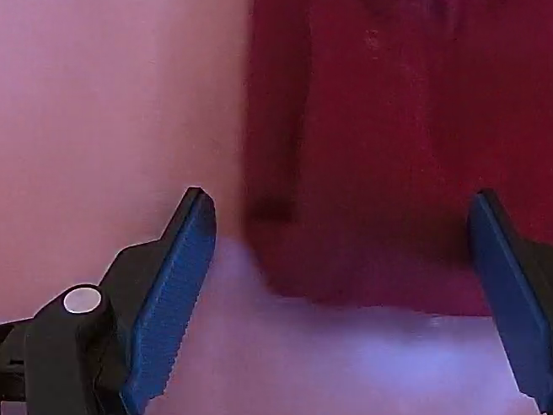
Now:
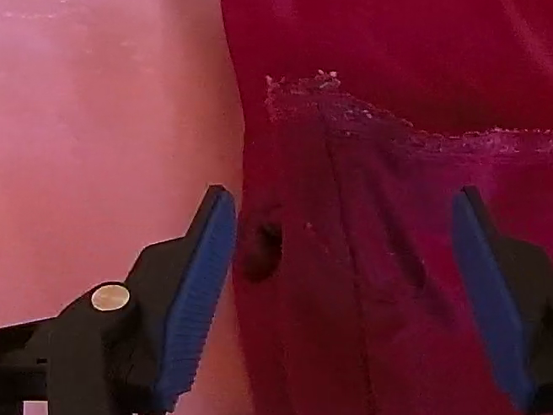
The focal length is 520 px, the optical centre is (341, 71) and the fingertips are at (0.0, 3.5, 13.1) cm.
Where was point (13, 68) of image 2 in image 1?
out of view
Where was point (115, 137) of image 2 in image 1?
[77, 82]
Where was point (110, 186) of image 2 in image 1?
[58, 152]
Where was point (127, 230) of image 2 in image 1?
[73, 220]
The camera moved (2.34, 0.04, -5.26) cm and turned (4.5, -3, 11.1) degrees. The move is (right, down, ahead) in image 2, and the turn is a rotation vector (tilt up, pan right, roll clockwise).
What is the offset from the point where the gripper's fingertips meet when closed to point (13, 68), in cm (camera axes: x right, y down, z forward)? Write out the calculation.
Same point in image 1: out of view, so can't triangulate
Estimated depth: about 17.7 cm
Right of the camera: about -13.1 cm
Down from the camera: about -0.1 cm
From the fingertips = (right, down, depth) - fingertips = (-13.1, -0.1, 17.7) - (0.0, 3.5, 13.1) = (-13.1, -3.6, 4.6) cm
Would closing now pinch that exact spot? no
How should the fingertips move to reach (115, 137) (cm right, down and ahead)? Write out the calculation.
Same point in image 1: (77, 82)
Lens distortion: large, but it has little effect on this depth
With the camera's turn undone = (77, 82) rotated by (-4.5, 3, -11.1) degrees = (119, 169)
Shift in y = 169 - 137 = 32 px
Pixels from centre = 169 - 71 = 98 px
Depth = (focal length * move down - pixels from centre * move ahead) / shift = (520 * 0.04 - 98 * (-5.26)) / 32 = (20.8 - (-515.48)) / 32 = 536.28 / 32 = 16.8 cm
Right of the camera: about -7.9 cm
Down from the camera: about 2.3 cm
From the fingertips = (right, down, depth) - fingertips = (-7.9, 2.3, 16.8) - (0.0, 3.5, 13.1) = (-7.9, -1.2, 3.7) cm
Would closing now pinch that exact spot? no
